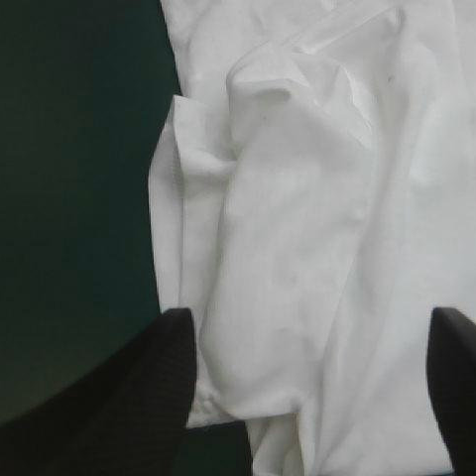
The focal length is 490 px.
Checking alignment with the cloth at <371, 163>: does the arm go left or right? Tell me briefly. Hmm, right.
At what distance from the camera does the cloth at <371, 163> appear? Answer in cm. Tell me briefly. Roughly 25.8 cm.
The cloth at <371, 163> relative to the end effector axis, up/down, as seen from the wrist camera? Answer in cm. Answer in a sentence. Moving 0.5 cm up aligns it.
